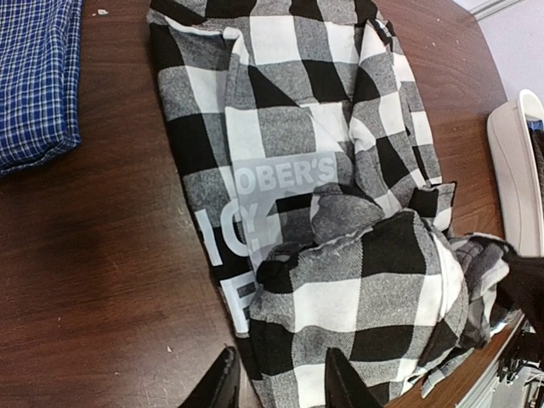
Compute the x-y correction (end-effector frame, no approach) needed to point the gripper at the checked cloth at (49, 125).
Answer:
4.5 inches left, 3.2 inches up
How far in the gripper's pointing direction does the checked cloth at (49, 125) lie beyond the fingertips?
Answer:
2.0 inches
